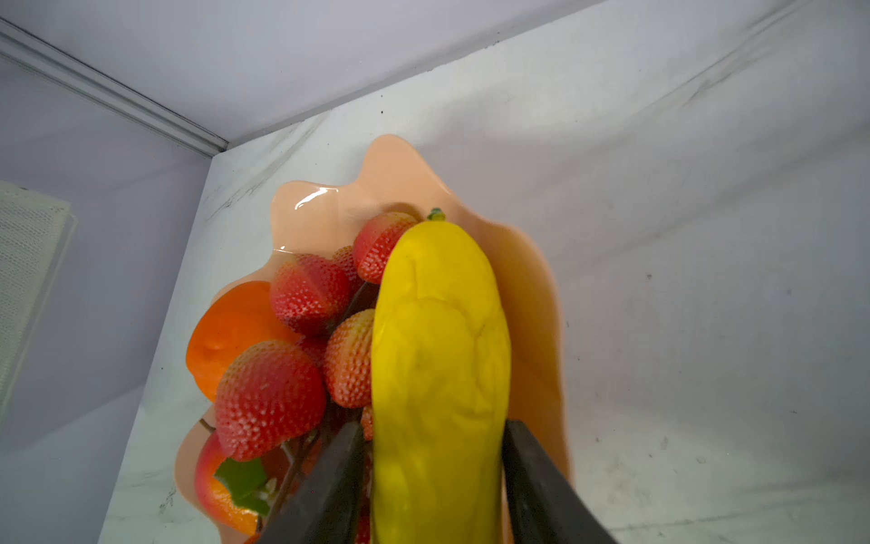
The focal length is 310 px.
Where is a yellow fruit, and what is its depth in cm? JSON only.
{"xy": [439, 338], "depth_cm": 8.0}
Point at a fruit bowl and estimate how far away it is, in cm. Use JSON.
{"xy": [397, 184], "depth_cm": 16.0}
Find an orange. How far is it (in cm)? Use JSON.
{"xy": [240, 322], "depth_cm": 16.7}
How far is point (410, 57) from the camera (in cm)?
29.0
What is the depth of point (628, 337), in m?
0.136
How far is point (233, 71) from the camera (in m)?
0.362
